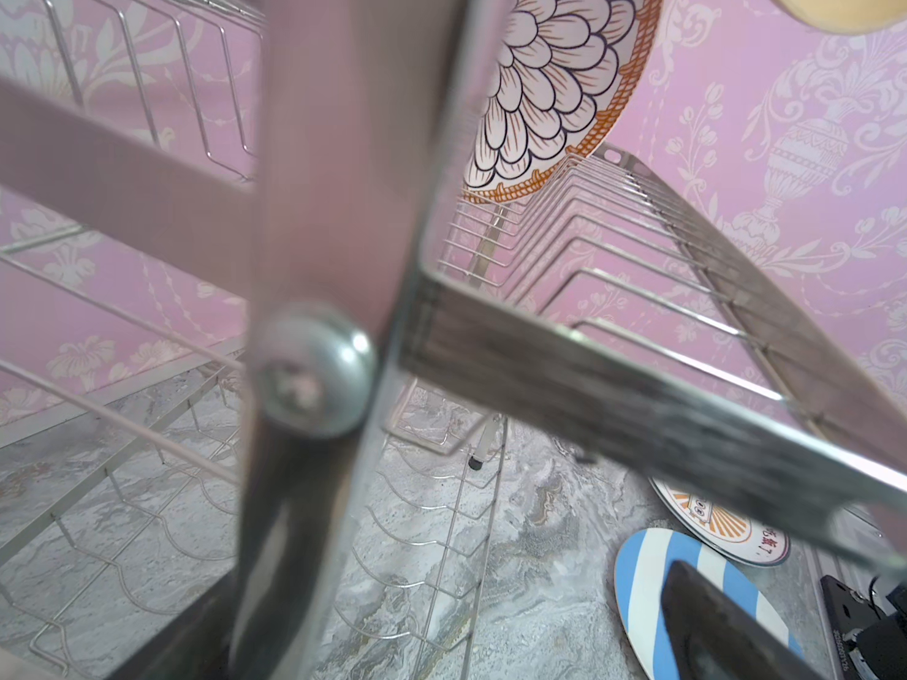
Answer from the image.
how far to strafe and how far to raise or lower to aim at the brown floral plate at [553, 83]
5.5 cm to the right, then 10.9 cm up
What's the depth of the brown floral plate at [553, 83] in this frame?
24.6 cm
